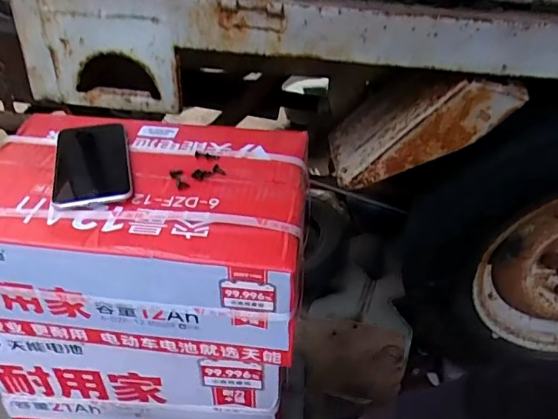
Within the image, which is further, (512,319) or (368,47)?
(512,319)

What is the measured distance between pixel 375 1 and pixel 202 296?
414mm

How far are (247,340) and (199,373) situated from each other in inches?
3.85

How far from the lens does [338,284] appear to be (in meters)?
0.970

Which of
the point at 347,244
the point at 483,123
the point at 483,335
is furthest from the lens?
the point at 347,244

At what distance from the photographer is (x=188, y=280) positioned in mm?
381

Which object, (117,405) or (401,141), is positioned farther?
(401,141)

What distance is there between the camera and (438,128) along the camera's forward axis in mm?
624

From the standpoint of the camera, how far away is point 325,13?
56.5 cm

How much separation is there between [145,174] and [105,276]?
4.43 inches

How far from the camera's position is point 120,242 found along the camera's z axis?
0.383 m

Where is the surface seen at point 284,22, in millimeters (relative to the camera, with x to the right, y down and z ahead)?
(7, -215, 568)

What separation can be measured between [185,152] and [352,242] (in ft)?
2.272

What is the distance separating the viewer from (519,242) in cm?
73.3

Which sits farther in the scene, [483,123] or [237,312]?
[483,123]

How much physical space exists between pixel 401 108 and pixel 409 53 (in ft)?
0.367

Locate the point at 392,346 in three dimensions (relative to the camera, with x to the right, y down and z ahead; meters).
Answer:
(0.168, 0.203, 0.724)

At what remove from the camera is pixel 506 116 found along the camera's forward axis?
2.027 feet

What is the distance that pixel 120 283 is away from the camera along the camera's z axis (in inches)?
15.48

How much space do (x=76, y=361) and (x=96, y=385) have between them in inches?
1.66

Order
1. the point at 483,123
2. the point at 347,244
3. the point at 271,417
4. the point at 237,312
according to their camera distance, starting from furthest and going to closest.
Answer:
1. the point at 347,244
2. the point at 483,123
3. the point at 271,417
4. the point at 237,312

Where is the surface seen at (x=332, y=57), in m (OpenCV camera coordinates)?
(0.064, -0.180, 0.586)

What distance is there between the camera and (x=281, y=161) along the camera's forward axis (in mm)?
473
